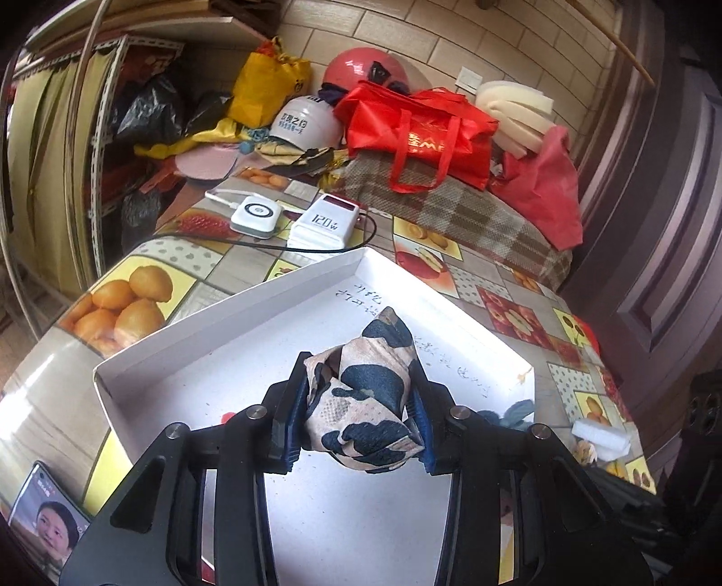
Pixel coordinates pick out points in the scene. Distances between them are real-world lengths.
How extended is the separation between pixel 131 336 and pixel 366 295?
0.239m

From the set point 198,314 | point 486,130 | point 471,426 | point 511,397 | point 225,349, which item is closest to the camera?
point 471,426

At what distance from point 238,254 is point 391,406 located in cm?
25.7

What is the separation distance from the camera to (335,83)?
0.578 m

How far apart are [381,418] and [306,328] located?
0.562 ft

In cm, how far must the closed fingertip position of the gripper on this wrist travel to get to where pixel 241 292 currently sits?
10.7

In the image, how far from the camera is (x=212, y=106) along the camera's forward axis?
1.808 ft

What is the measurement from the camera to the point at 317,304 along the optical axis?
269 mm

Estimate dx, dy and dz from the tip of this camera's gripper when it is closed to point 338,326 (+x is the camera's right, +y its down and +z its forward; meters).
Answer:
(-0.017, -0.005, 0.126)

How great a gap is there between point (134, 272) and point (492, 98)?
0.843 m

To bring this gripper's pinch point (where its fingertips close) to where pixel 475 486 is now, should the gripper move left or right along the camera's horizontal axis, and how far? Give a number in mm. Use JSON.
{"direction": "right", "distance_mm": 28}

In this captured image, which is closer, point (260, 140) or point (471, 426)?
point (471, 426)

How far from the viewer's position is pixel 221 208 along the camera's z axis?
33.5 centimetres

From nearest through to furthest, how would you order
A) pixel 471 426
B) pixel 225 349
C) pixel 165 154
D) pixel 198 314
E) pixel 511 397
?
pixel 471 426
pixel 198 314
pixel 225 349
pixel 511 397
pixel 165 154

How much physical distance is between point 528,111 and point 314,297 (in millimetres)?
753

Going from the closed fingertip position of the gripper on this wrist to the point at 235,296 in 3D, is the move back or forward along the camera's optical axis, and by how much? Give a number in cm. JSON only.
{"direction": "forward", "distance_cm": 5.4}

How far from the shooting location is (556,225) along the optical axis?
0.590 meters

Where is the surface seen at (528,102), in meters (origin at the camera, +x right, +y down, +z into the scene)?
(0.460, -0.519, 0.505)

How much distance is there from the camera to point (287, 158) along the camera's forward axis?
0.636m

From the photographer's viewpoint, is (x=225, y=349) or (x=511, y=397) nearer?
(x=225, y=349)

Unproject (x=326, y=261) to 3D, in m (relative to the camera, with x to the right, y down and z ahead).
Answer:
(-0.030, -0.032, 0.265)

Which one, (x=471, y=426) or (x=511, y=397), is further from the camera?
(x=511, y=397)

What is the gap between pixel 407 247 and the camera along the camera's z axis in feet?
1.556

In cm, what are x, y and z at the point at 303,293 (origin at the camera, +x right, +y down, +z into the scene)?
(-5.1, -0.1, 25.7)

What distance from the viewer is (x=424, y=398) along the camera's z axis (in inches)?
3.32

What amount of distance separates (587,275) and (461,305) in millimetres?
672

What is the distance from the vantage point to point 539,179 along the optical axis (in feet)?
1.857
